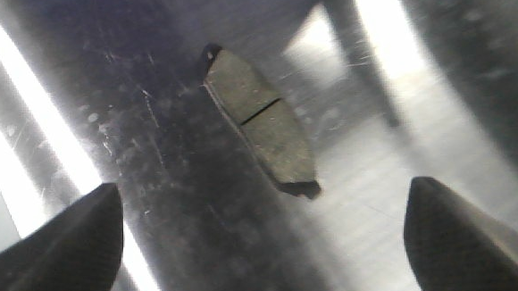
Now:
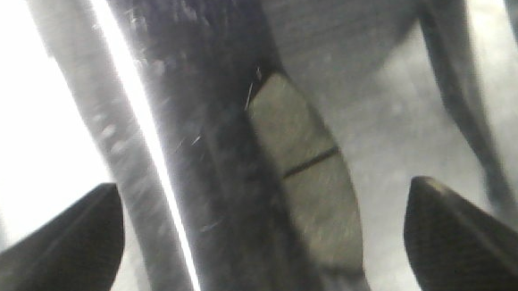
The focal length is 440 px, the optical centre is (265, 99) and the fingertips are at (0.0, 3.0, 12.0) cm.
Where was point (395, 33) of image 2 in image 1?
[307, 14]
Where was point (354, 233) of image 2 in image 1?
[305, 156]
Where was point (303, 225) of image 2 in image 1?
[264, 157]
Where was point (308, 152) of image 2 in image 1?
[259, 102]
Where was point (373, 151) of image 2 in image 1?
[309, 97]
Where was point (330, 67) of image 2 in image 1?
[263, 43]
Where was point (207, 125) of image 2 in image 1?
[175, 100]
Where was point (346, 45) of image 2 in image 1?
[273, 27]
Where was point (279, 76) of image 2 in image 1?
[225, 51]
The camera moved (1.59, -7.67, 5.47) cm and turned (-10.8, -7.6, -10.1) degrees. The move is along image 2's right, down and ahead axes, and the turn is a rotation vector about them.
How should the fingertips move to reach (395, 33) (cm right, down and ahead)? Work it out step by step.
Same point in image 1: (307, 14)
Lens distortion: small
Without the rotation = (307, 14) rotated by (10.8, 7.6, 10.1) degrees = (394, -64)
Parallax in y = -64 - 33 = -97 px
Pixels from centre = -64 - 99 = -163 px
Depth = (focal length · move down - pixels from centre · move ahead) / parallax = (440 · (-7.67) - (-163) · 5.47) / (-97) = (-3374.8 - (-891.61)) / (-97) = -2483.19 / (-97) = 25.6 cm
Right of the camera = (x - centre x) · depth / focal length = (395 - 265) · 25.6 / 440 = 7.6 cm
Down from the camera = (y - centre y) · depth / focal length = (33 - 99) · 25.6 / 440 = -3.8 cm
From the fingertips = (right, down, depth) - fingertips = (7.6, -3.8, 25.6) - (0.0, 3.0, 12.0) = (7.6, -6.8, 13.6) cm
Would closing now pinch that exact spot? no
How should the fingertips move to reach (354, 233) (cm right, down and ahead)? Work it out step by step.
Same point in image 1: (305, 156)
Lens distortion: small
Without the rotation = (305, 156) rotated by (10.8, 7.6, 10.1) degrees = (361, 85)
Parallax in y = 85 - 233 = -148 px
Pixels from centre = 85 - 99 = -14 px
Depth = (focal length · move down - pixels from centre · move ahead) / parallax = (440 · (-7.67) - (-14) · 5.47) / (-148) = (-3374.8 - (-76.58)) / (-148) = -3298.22 / (-148) = 22.3 cm
Right of the camera = (x - centre x) · depth / focal length = (354 - 265) · 22.3 / 440 = 4.5 cm
Down from the camera = (y - centre y) · depth / focal length = (233 - 99) · 22.3 / 440 = 6.8 cm
From the fingertips = (right, down, depth) - fingertips = (4.5, 6.8, 22.3) - (0.0, 3.0, 12.0) = (4.5, 3.8, 10.3) cm
Would closing now pinch that exact spot? no
